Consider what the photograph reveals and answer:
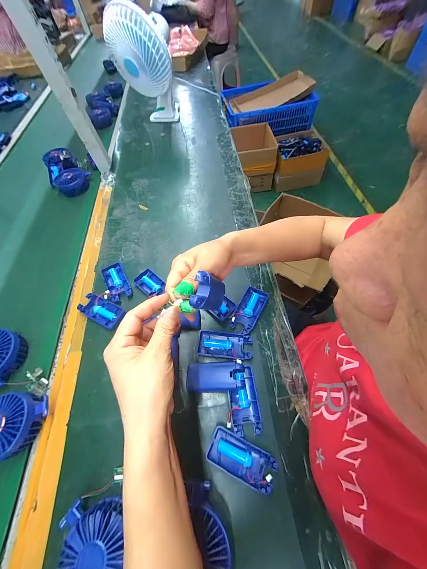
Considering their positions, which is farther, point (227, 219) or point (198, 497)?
point (227, 219)

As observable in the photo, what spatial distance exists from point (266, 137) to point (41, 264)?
1535mm

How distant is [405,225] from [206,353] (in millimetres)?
340

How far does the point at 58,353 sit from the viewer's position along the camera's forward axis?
1.296 ft

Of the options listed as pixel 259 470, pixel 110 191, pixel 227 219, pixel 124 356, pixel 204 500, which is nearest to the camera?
pixel 124 356

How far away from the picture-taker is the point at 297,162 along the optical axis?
1.326 meters

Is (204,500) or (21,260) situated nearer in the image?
(204,500)

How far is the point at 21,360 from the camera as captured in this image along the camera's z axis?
386 millimetres

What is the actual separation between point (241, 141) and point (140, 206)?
48.63 inches

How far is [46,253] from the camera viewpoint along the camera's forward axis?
57.2cm

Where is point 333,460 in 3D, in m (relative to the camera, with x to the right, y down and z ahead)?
(0.122, 0.179, 0.216)

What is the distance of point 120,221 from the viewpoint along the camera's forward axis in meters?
0.554

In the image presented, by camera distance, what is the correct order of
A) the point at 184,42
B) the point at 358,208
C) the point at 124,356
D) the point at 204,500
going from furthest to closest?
the point at 358,208, the point at 184,42, the point at 204,500, the point at 124,356

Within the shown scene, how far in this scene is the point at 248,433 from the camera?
0.318 metres

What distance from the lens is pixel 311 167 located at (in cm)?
135.8

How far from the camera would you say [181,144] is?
717 mm

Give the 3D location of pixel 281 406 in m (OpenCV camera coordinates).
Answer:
(0.106, 0.192, 0.334)

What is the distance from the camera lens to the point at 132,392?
0.623 ft

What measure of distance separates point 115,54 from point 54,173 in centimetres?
38.6

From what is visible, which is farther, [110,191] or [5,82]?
[5,82]

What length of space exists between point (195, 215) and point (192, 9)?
1877 millimetres

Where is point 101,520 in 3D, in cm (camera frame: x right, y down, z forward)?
(-13.2, 27.9, 25.1)

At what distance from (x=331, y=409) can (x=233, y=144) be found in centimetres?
75.4
